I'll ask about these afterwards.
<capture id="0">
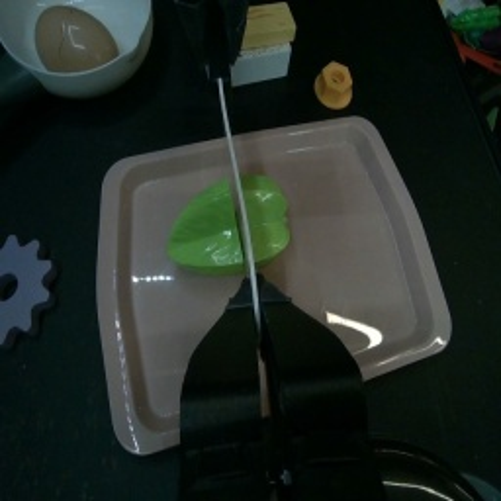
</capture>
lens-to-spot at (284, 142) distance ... 0.226m
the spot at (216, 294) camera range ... 0.189m
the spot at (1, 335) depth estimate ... 0.171m
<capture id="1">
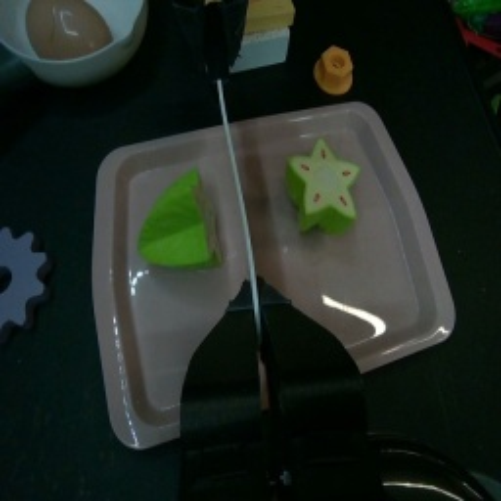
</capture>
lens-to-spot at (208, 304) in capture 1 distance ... 0.180m
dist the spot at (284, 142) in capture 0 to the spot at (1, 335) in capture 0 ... 0.199m
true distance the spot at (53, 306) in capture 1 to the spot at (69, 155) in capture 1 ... 0.079m
